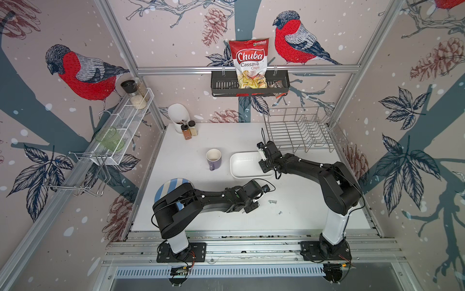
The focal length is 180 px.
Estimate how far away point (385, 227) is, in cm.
82.4
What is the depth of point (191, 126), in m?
1.126
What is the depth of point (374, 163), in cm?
88.7
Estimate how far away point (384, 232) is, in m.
0.832
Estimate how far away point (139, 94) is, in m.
0.854
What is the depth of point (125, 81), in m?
0.819
